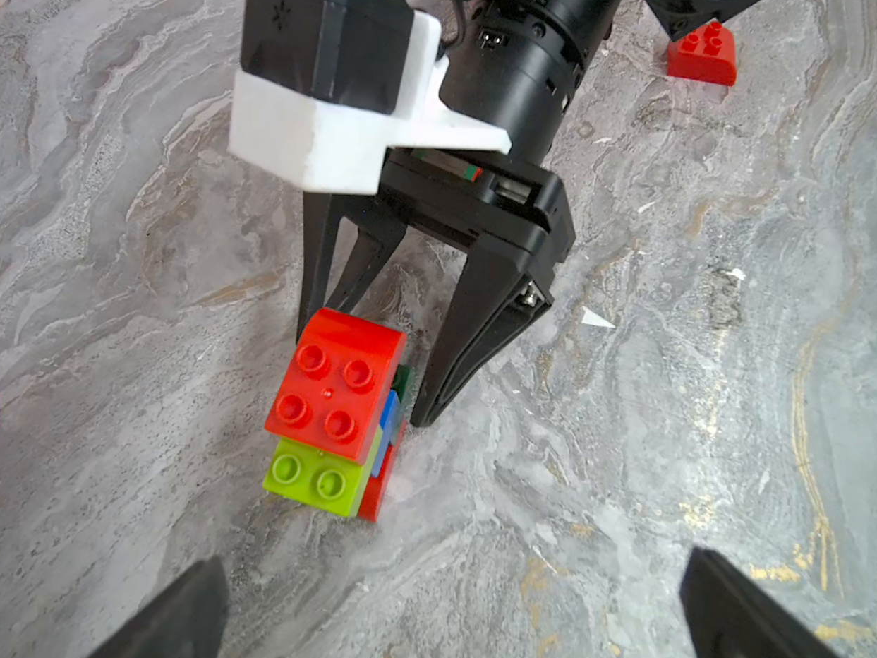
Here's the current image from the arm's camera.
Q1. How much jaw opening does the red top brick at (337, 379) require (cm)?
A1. 3.4 centimetres.

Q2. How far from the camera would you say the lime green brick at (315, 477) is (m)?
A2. 0.159 metres.

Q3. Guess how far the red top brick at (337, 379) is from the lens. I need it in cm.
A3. 15.5 centimetres.

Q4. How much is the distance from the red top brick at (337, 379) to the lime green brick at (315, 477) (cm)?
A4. 3.2 centimetres.

